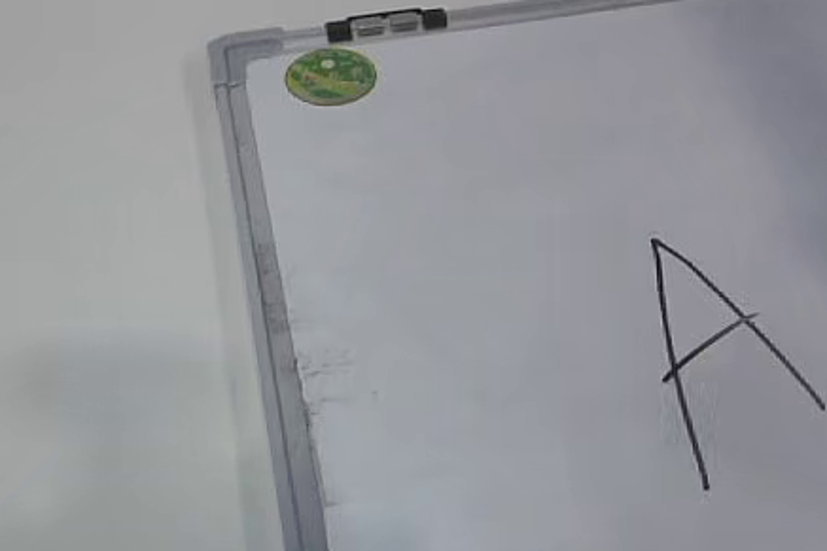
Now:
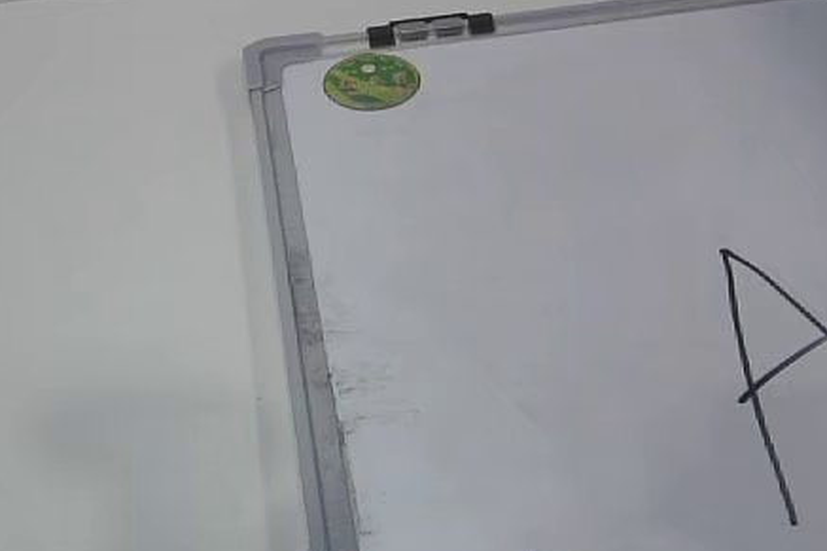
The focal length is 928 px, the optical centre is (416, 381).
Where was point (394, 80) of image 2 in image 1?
[352, 75]
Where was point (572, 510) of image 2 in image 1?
[514, 480]
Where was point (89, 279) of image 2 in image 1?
[69, 271]
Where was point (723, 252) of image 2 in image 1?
[653, 242]
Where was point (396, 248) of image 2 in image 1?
[355, 240]
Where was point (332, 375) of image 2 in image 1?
[297, 361]
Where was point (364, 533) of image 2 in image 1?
[329, 504]
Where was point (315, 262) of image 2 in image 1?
[280, 253]
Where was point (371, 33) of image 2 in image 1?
[330, 28]
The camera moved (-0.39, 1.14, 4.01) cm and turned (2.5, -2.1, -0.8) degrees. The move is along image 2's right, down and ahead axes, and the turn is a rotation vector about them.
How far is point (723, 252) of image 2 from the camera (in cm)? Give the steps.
In image 1: (653, 242)
Lens distortion: small
Without the rotation = (653, 242) rotated by (-2.5, 2.1, 0.8) degrees = (690, 286)
Parallax in y = 286 − 252 = 34 px
Pixels from centre = 286 − 381 = -95 px
Depth = (focal length × move down − pixels from centre × move ahead) ÷ parallax = (928 × 1.14 − (-95) × 4.01) ÷ 34 = (1057.92 − (-380.95)) ÷ 34 = 1438.87 ÷ 34 = 42.3 cm
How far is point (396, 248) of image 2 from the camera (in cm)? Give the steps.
In image 1: (355, 240)
Lens distortion: small
Without the rotation = (355, 240) rotated by (-2.5, 2.1, 0.8) degrees = (391, 281)
Parallax in y = 281 − 248 = 33 px
Pixels from centre = 281 − 381 = -100 px
Depth = (focal length × move down − pixels from centre × move ahead) ÷ parallax = (928 × 1.14 − (-100) × 4.01) ÷ 33 = (1057.92 − (-401)) ÷ 33 = 1458.92 ÷ 33 = 44.2 cm
